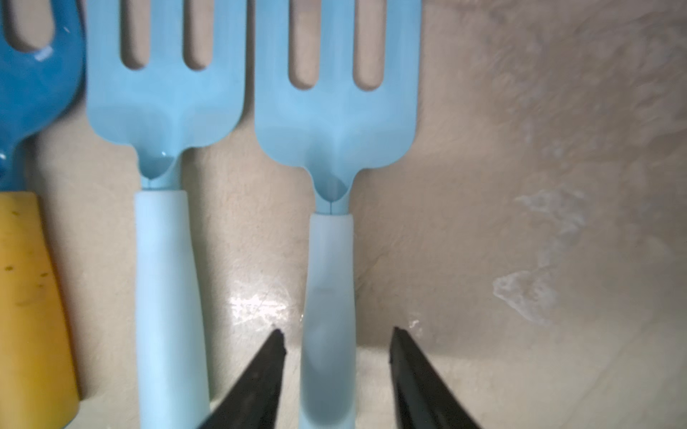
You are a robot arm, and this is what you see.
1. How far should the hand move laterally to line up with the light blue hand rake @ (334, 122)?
0.3 centimeters left
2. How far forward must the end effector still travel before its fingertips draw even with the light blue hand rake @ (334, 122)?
4.3 centimeters
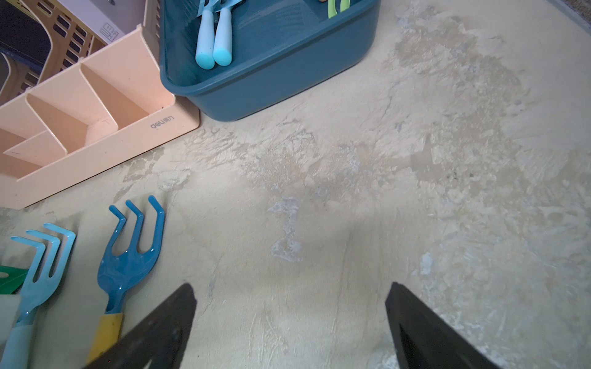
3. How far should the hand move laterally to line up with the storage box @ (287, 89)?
0.7 centimeters left
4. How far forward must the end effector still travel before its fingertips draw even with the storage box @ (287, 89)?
18.7 centimeters
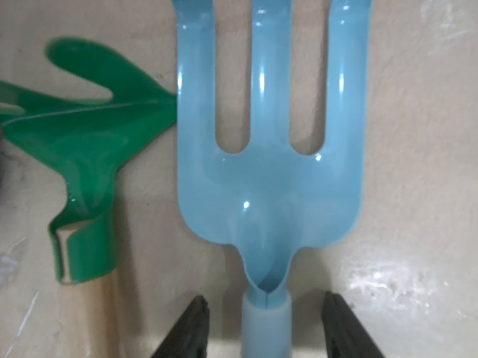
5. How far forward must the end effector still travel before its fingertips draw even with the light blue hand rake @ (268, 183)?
1.2 centimeters
